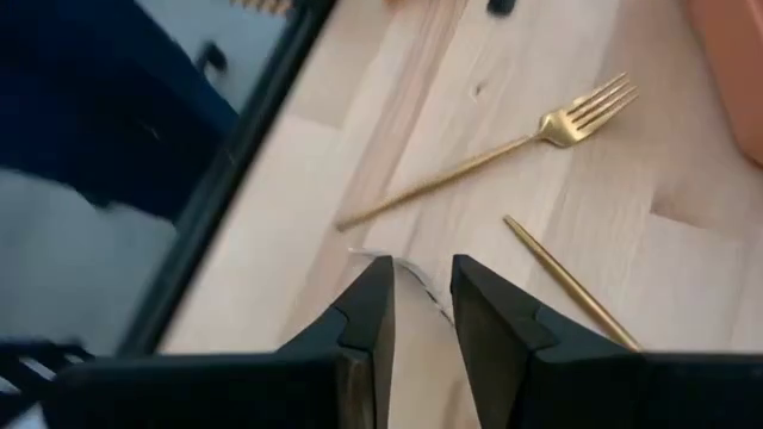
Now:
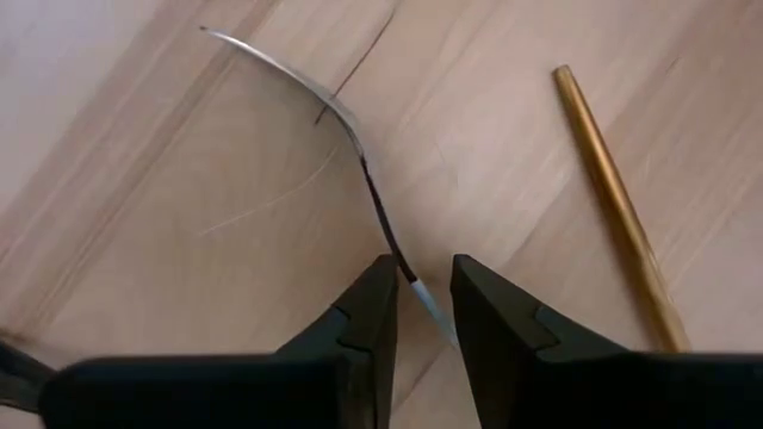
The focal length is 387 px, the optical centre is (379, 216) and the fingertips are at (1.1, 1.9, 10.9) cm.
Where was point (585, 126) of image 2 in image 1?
[528, 241]
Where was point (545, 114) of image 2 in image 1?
[507, 240]
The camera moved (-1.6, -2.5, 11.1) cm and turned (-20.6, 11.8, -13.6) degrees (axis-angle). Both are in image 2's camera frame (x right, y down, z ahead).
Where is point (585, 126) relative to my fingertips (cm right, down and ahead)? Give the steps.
Match in image 1: (528, 241)
Lens distortion: small
Without the rotation = (528, 241) rotated by (20.6, -11.8, 13.6) degrees = (452, 127)
Shift in x = 452 - 585 = -133 px
Pixels from centre = 452 - 379 = 73 px
Depth = (focal length × move right - pixels from centre × move ahead) / shift = (387 × (-1.6) - 73 × 11.1) / (-133) = (-619.2 - 810.3) / (-133) = -1429.5 / (-133) = 10.7 cm
Right of the camera = (x - centre x) × depth / focal length = (585 - 379) × 10.7 / 387 = 5.7 cm
Down from the camera = (y - centre y) × depth / focal length = (126 - 216) × 10.7 / 387 = -2.5 cm
Offset = (right, down, depth) - fingertips = (5.7, -2.5, 10.7) - (1.1, 1.9, 10.9) = (4.6, -4.4, -0.2) cm
Between the fingers? no
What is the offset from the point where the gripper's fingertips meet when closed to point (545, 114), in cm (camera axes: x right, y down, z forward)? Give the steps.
Match in image 1: (507, 240)
Lens distortion: small
Without the rotation = (507, 240) rotated by (20.6, -11.8, 13.6) degrees = (433, 121)
Shift in x = 433 - 545 = -112 px
Pixels from centre = 433 - 379 = 54 px
Depth = (focal length × move right - pixels from centre × move ahead) / shift = (387 × (-1.6) - 54 × 11.1) / (-112) = (-619.2 - 599.4) / (-112) = -1218.6 / (-112) = 10.9 cm
Right of the camera = (x - centre x) × depth / focal length = (545 - 379) × 10.9 / 387 = 4.7 cm
Down from the camera = (y - centre y) × depth / focal length = (114 - 216) × 10.9 / 387 = -2.9 cm
Offset = (right, down, depth) - fingertips = (4.7, -2.9, 10.9) - (1.1, 1.9, 10.9) = (3.6, -4.8, 0.0) cm
Between the fingers? no
